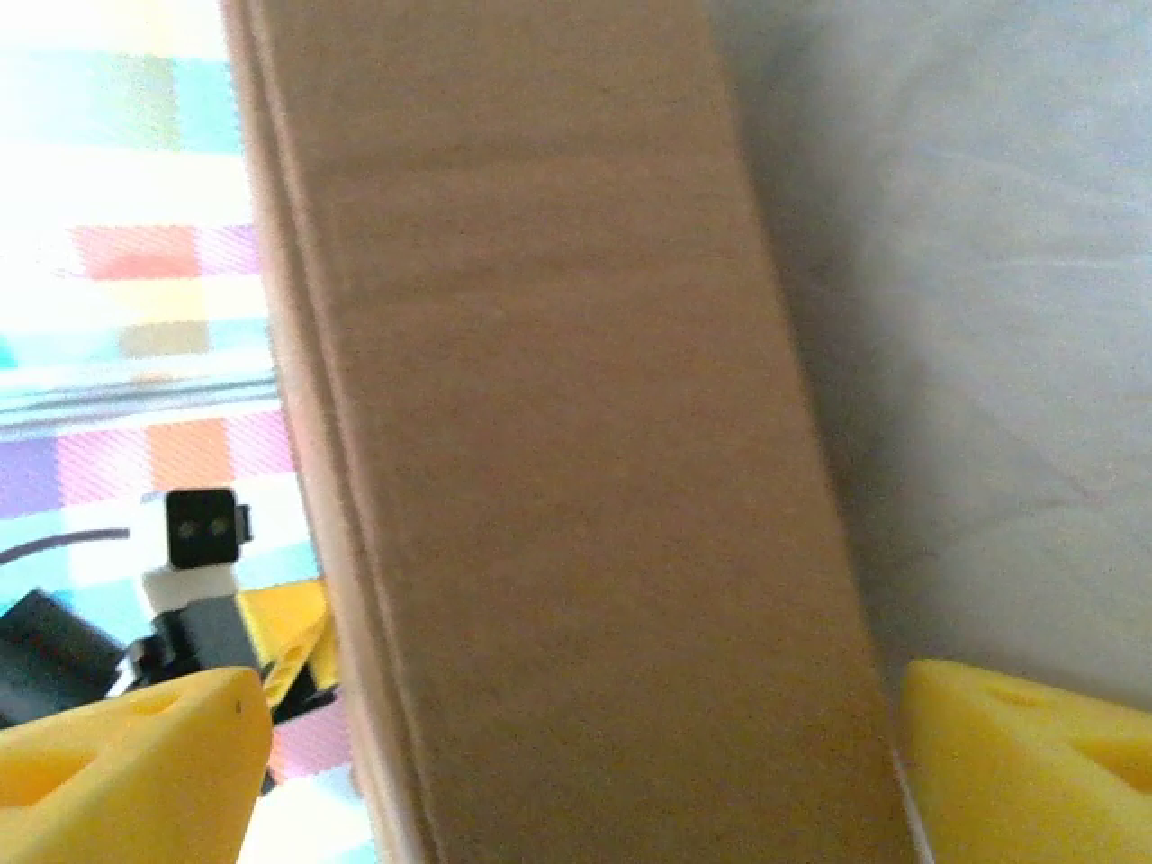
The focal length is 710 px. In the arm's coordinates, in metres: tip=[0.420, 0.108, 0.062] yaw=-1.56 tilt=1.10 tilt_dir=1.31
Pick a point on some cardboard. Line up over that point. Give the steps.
Cardboard: pixel (605, 648)
Going straight down, the gripper lands at: (847, 614)
Gap right in the image ≈ 0.012 m (measured in the arm's xy plane; from this camera angle, the point appears left of the landing spot)
Gap up in the image ≈ 0.014 m (measured in the arm's xy plane; from this camera angle, the point appears below the landing spot)
Image right, in the arm's axes = (cos(yaw), sin(yaw)) = (cos(-1.56), sin(-1.56)) = (0.011, -1.000)
Image up, in the arm's axes = (-sin(yaw), cos(yaw)) = (1.000, 0.011)
Move = gap right * image right + gap up * image up = 0.012 * (0.011, -1.000) + 0.014 * (1.000, 0.011) = (0.014, -0.012) m
New position = tip + move = (0.420, 0.108) + (0.014, -0.012) = (0.434, 0.096) m
Length of the move = sqrt(0.014^2 + (-0.012)^2) = 0.018 m
Lined up to begin with (within 0.02 m)? 0.018 < 0.02, so yes
